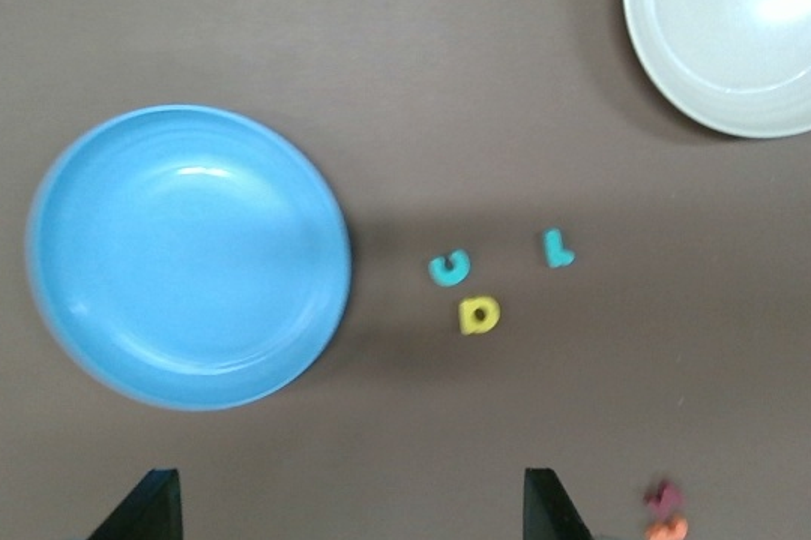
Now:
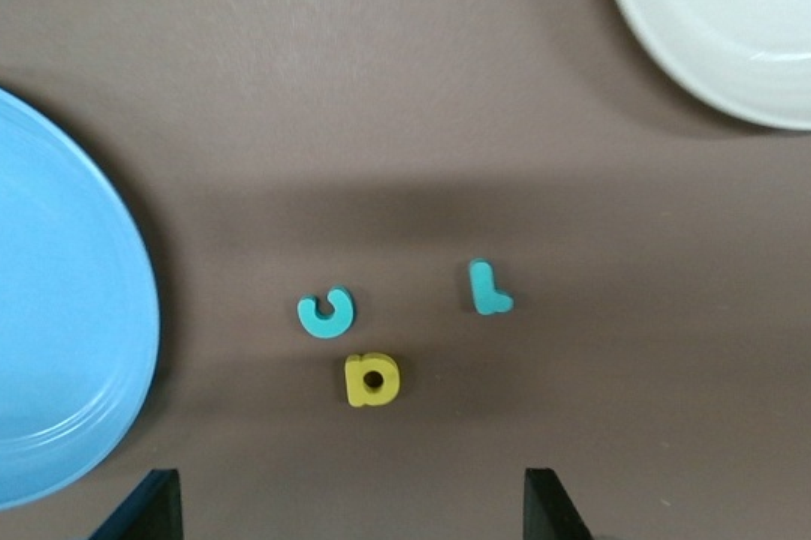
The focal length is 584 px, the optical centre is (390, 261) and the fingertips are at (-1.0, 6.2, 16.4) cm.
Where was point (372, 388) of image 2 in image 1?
[478, 320]
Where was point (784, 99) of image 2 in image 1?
[747, 118]
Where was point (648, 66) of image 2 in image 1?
[659, 98]
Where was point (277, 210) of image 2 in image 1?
[420, 199]
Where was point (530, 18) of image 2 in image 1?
[582, 70]
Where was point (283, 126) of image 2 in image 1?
[424, 143]
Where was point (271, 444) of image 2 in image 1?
[407, 364]
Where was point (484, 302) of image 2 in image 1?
[553, 258]
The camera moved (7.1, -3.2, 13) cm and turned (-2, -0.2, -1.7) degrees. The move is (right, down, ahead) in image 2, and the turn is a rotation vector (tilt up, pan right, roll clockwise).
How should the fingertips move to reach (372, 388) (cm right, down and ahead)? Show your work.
In image 1: (478, 320)
Lens distortion: small
Without the rotation = (478, 320) rotated by (2, 0.2, 1.7) degrees = (478, 302)
Disparity in x = 478 - 372 = 106 px
Pixels from centre = 478 - 390 = 88 px
Depth = (focal length × move right - pixels from centre × move ahead) / disparity = (584 × 7.1 - 88 × 13) / 106 = (4146.4 - 1144) / 106 = 3002.4 / 106 = 28.3 cm
Right of the camera = (x - centre x) × depth / focal length = (372 - 390) × 28.3 / 584 = -0.9 cm
Down from the camera = (y - centre y) × depth / focal length = (388 - 261) × 28.3 / 584 = 6.2 cm
Offset = (right, down, depth) - fingertips = (-0.9, 6.2, 28.3) - (-1.0, 6.2, 16.4) = (0.1, 0.0, 11.9) cm
If I closed now, would that point be between the fingertips? no
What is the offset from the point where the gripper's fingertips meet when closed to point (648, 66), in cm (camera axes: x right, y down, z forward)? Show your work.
In image 1: (659, 98)
Lens distortion: small
Without the rotation = (659, 98) rotated by (2, 0.2, 1.7) degrees = (669, 84)
Disparity in x = 669 - 648 = 21 px
Pixels from centre = 669 - 390 = 279 px
Depth = (focal length × move right - pixels from centre × move ahead) / disparity = (584 × 7.1 - 279 × 13) / 21 = (4146.4 - 3627) / 21 = 519.4 / 21 = 24.7 cm
Right of the camera = (x - centre x) × depth / focal length = (648 - 390) × 24.7 / 584 = 10.9 cm
Down from the camera = (y - centre y) × depth / focal length = (66 - 261) × 24.7 / 584 = -8.2 cm
Offset = (right, down, depth) - fingertips = (10.9, -8.2, 24.7) - (-1.0, 6.2, 16.4) = (11.9, -14.4, 8.3) cm
If I closed now, would that point be between the fingertips? no
